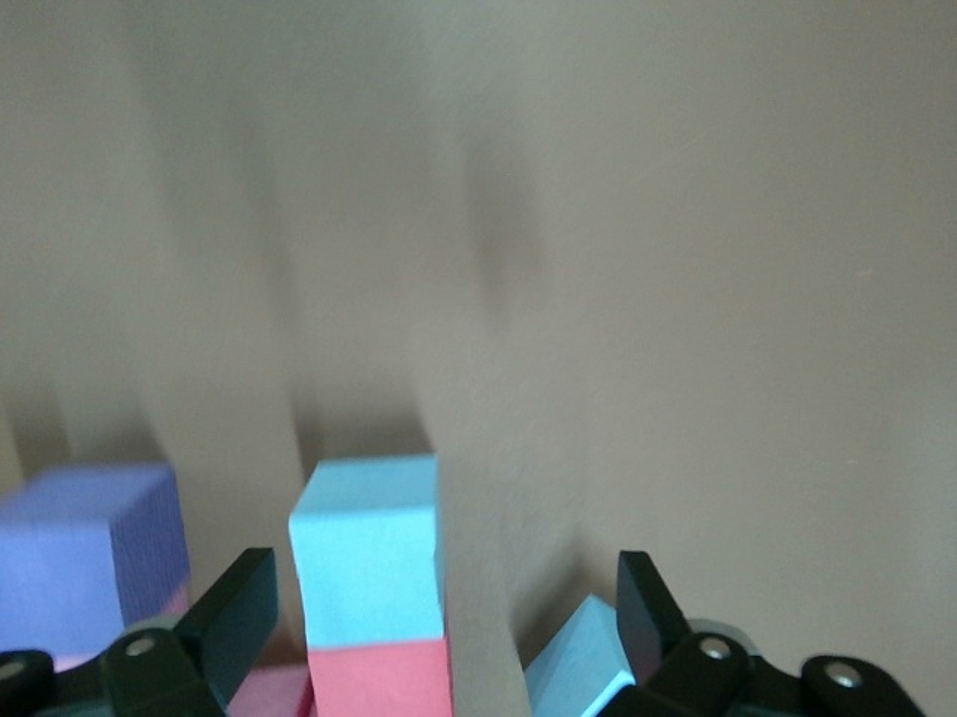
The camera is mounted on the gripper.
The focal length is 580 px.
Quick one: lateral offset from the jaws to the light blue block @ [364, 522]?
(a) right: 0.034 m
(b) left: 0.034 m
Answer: (b) left: 0.034 m
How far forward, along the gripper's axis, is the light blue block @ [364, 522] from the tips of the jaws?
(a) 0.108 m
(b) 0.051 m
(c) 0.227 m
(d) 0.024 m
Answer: (b) 0.051 m
